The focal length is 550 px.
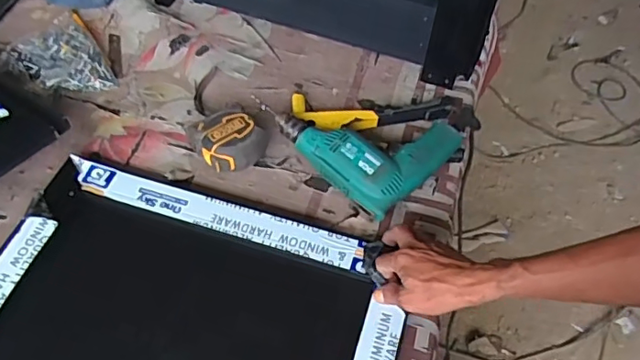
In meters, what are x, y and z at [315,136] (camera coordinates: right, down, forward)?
(-0.005, -0.054, 0.682)

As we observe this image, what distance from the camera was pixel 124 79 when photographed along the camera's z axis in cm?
81.0

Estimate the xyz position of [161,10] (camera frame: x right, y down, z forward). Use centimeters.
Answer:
(-25.1, -26.9, 87.5)

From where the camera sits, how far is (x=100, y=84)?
0.78m

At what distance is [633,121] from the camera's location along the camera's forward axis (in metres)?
1.75

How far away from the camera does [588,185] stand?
1623mm

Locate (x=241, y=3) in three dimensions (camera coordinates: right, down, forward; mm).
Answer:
(-118, -265, 826)

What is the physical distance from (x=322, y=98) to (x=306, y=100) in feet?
0.10

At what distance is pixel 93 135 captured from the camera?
745 millimetres

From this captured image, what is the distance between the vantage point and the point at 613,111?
5.848 ft

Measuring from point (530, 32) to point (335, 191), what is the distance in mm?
1585

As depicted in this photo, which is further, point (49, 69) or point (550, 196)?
point (550, 196)

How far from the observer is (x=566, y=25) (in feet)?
6.62

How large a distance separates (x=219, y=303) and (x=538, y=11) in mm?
1882

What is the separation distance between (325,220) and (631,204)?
1.27 m

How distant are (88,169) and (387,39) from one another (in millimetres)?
437

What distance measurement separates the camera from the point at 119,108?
771 millimetres

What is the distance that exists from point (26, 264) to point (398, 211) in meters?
0.43

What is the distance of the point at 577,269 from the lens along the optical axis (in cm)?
45.0

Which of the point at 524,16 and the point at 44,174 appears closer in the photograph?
the point at 44,174

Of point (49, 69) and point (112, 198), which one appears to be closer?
point (112, 198)

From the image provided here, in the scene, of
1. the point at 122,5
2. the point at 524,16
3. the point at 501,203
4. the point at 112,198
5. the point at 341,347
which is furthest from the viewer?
the point at 524,16

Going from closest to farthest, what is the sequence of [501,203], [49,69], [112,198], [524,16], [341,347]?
1. [341,347]
2. [112,198]
3. [49,69]
4. [501,203]
5. [524,16]
